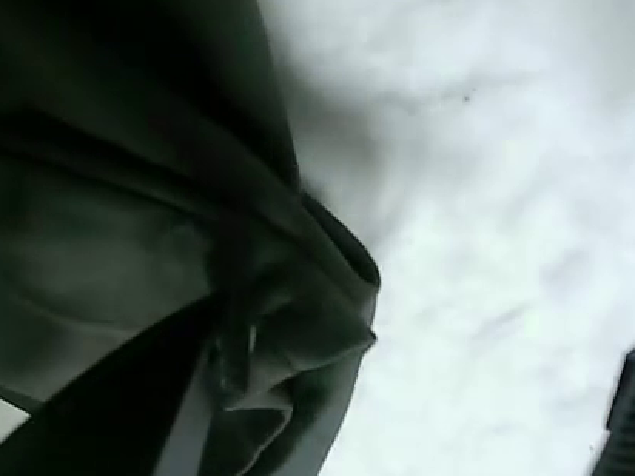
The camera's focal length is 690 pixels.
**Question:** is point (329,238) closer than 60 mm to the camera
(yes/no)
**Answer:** No.

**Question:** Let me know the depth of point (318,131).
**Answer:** 137 mm.

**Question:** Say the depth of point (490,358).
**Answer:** 170 mm.

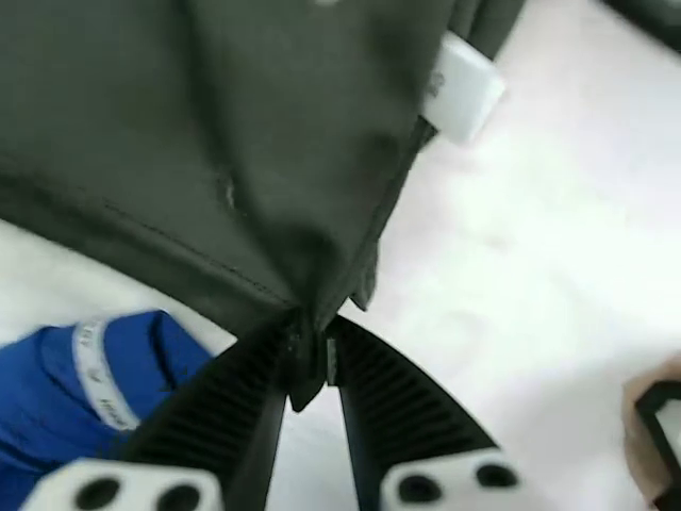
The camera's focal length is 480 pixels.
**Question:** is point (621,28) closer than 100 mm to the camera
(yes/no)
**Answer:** No.

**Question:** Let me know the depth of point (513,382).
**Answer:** 197 mm.

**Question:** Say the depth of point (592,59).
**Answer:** 146 mm.

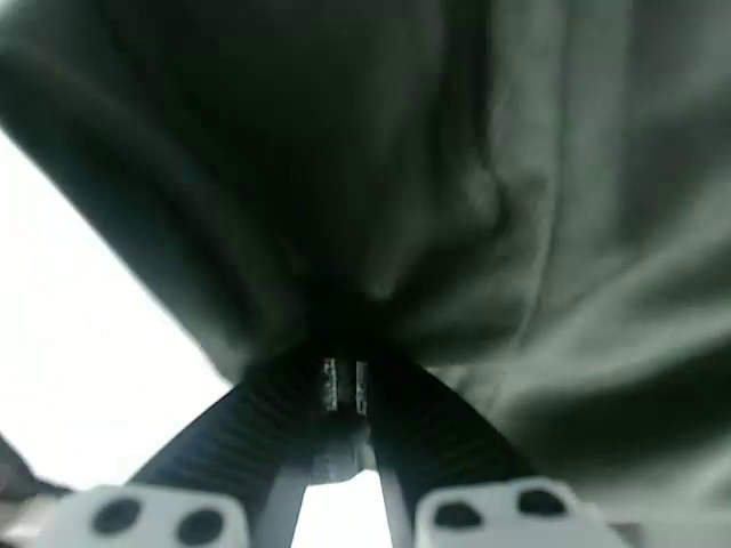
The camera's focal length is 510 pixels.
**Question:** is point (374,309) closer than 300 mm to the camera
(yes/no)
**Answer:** Yes.

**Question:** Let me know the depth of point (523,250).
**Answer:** 117 mm.

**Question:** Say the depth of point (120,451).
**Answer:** 190 mm.

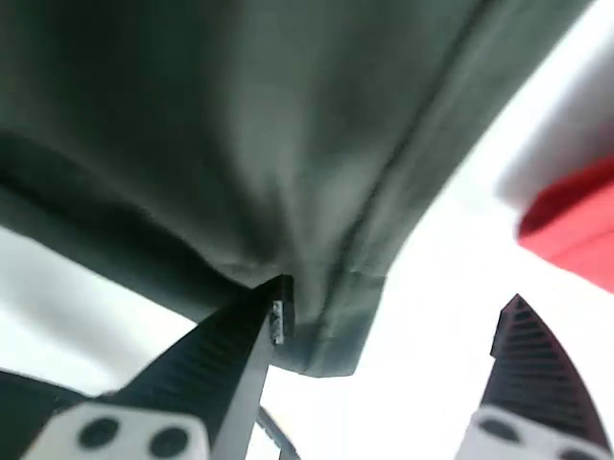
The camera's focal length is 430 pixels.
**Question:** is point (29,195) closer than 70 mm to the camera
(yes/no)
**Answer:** No.

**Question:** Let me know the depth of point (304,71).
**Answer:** 106 mm.

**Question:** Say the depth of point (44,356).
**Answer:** 245 mm.

